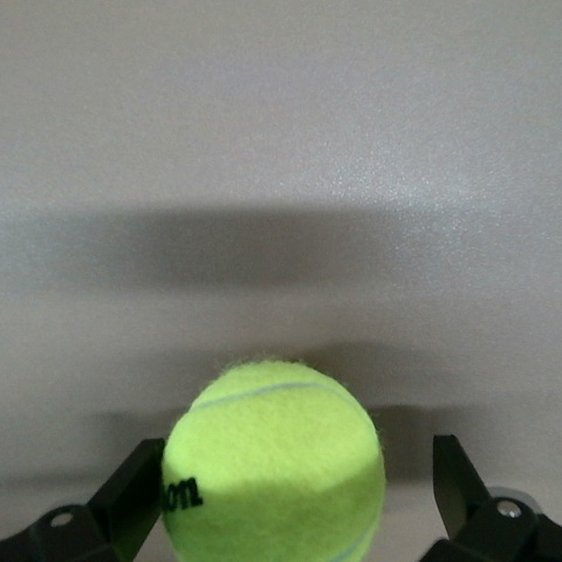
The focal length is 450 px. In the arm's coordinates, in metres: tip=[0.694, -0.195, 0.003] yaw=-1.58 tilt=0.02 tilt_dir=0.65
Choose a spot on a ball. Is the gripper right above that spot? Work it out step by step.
Ball: pixel (275, 468)
Going straight down, the gripper lands at: (300, 447)
Offset right in the image ≈ -0.002 m
Offset up in the image ≈ 0.017 m (measured in the arm's xy plane; from this camera angle, the point appears below the landing spot)
Image right, in the arm's axes = (cos(yaw), sin(yaw)) = (cos(-1.58), sin(-1.58)) = (-0.009, -1.000)
Image up, in the arm's axes = (-sin(yaw), cos(yaw)) = (1.000, -0.009)
Move = offset right × image right + offset up × image up = -0.002 × (-0.009, -1.000) + 0.017 × (1.000, -0.009) = (0.017, 0.002) m
Goal = tip + move = (0.694, -0.195) + (0.017, 0.002) = (0.711, -0.193) m
Length of the move = √(0.017² + 0.002²) = 0.017 m
Lined up (within 0.02 m)? 0.017 < 0.02, so yes
